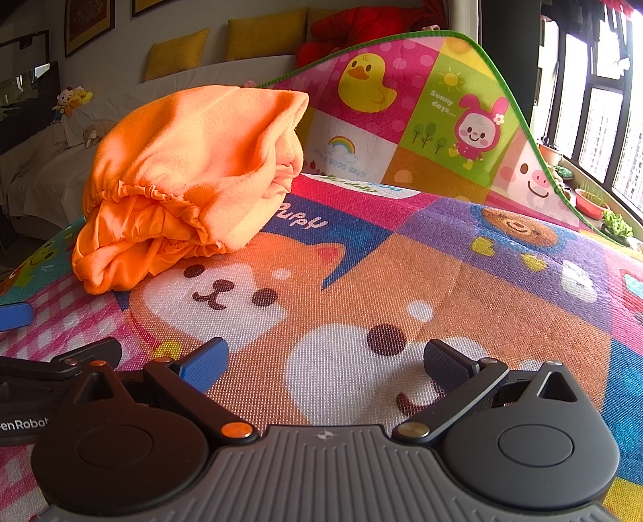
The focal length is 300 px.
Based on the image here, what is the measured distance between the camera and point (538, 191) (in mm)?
439

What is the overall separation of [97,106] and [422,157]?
1958mm

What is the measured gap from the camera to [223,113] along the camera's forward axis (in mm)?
212

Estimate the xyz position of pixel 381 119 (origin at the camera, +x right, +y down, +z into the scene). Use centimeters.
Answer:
(9.9, -26.7, 47.0)

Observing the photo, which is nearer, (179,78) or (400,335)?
(400,335)

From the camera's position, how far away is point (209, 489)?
37mm

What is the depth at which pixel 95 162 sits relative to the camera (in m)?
0.170

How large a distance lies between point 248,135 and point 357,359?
18.8 cm

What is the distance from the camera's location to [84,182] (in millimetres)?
755

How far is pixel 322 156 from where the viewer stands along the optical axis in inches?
21.64

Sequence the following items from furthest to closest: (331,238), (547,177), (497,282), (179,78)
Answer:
(179,78) > (547,177) > (331,238) > (497,282)

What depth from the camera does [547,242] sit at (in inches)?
8.39

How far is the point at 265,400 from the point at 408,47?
0.542 m

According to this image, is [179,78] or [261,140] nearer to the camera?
[261,140]

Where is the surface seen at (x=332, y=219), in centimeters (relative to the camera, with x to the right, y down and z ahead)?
(0.6, -4.6, 25.3)

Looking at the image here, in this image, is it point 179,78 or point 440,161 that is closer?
point 440,161

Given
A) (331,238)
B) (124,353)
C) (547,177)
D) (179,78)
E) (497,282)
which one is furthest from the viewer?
(179,78)

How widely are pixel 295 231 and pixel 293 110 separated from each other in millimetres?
105

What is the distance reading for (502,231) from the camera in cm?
22.4

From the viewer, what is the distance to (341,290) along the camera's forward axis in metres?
0.187

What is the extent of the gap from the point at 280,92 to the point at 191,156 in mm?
113

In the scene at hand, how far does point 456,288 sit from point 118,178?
0.793 feet

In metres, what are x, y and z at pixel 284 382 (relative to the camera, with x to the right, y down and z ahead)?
(-0.020, 0.053, 0.137)
